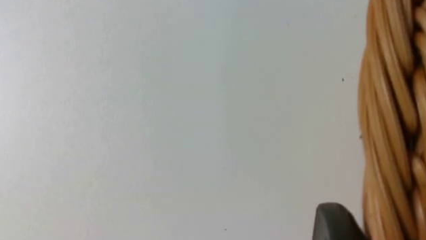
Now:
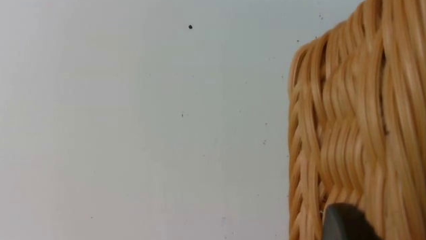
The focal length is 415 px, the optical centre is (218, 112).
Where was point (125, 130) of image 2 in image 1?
[261, 104]
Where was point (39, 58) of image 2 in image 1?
[141, 20]
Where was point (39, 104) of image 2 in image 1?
[147, 81]
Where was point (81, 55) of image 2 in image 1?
[191, 7]
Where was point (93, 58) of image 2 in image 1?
[207, 8]
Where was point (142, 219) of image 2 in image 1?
[297, 227]
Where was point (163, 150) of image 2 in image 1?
[318, 128]
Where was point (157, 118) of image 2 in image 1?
[304, 83]
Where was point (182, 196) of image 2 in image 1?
[353, 195]
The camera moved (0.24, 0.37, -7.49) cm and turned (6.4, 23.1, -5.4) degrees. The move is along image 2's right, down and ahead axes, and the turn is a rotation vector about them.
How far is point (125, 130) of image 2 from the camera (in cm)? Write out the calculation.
Match in image 1: (261, 104)
Lens distortion: small
Corrected for the turn = (261, 104) rotated by (-6.4, -23.1, 5.4) degrees = (88, 148)
Parallax in x = 88 - 125 = -37 px
Pixels from centre = 88 - 218 = -130 px
Depth = (focal length · move right - pixels from centre · move ahead) / parallax = (415 · 0.24 - (-130) · (-7.49)) / (-37) = (99.6 - 973.7) / (-37) = -874.1 / (-37) = 23.6 cm
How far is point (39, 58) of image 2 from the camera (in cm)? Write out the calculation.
Match in image 1: (141, 20)
Lens distortion: small
Corrected for the turn = (141, 20) rotated by (-6.4, -23.1, 5.4) degrees = (-45, 40)
Parallax in x = -45 - 39 = -84 px
Pixels from centre = -45 - 218 = -263 px
Depth = (focal length · move right - pixels from centre · move ahead) / parallax = (415 · 0.24 - (-263) · (-7.49)) / (-84) = (99.6 - 1969.87) / (-84) = -1870.27 / (-84) = 22.3 cm
